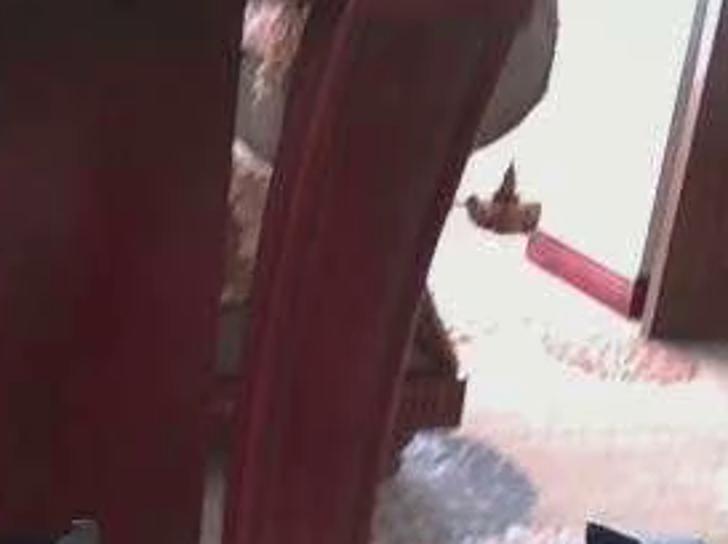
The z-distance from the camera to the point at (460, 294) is 219cm.
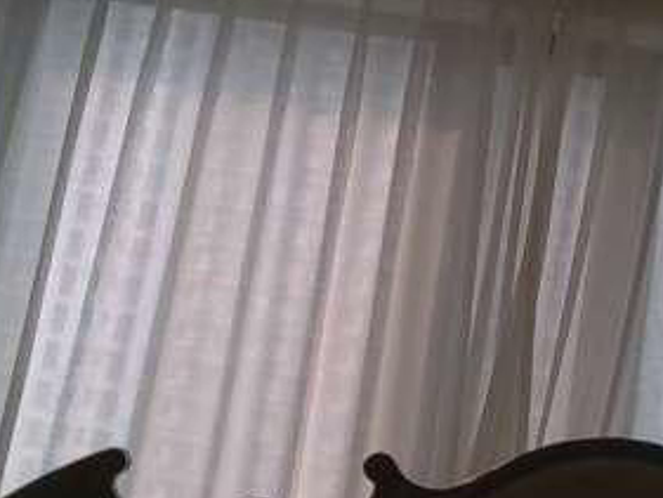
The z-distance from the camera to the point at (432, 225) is 254cm.
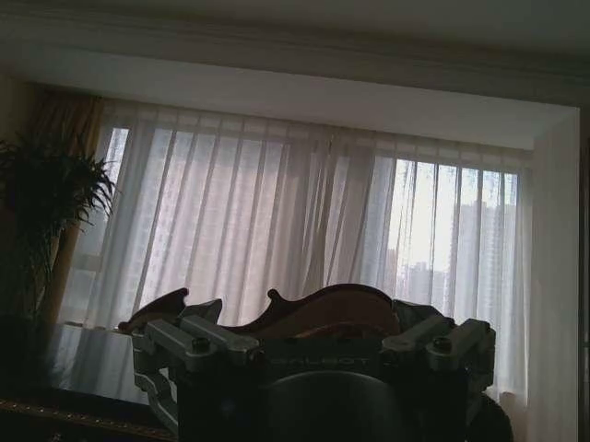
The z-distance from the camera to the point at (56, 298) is 271cm.
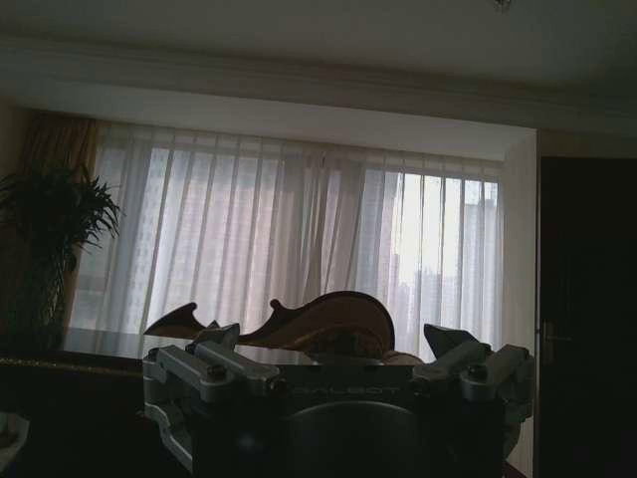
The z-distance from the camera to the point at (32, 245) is 239cm.
